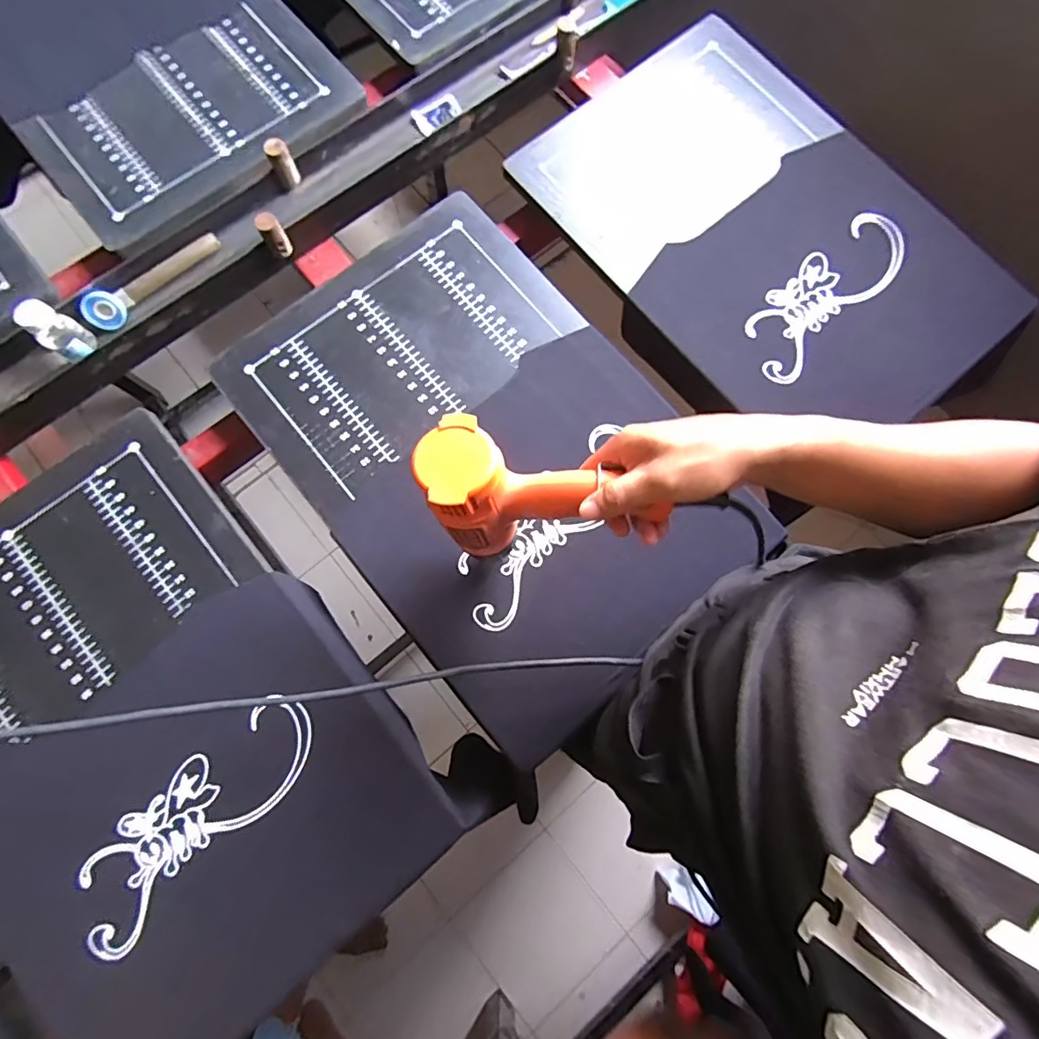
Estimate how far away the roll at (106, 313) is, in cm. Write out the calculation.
Opposite edges: (77, 309), (129, 309)
Physical size ≈ 6.0 cm
Apparent size = 129 - 77 = 52 px
Focal length ≈ 510 px
Depth = focal length × physical size / apparent size = 510 × 6.0 / 52 = 58.8 cm
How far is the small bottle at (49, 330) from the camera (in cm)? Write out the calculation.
Opposite edges: (14, 307), (92, 353)
Physical size ≈ 10.2 cm
Apparent size = √((92 - 14)² + (353 - 307)²) = 91 px
Depth = focal length × physical size / apparent size = 510 × 10.2 / 91 = 57.2 cm
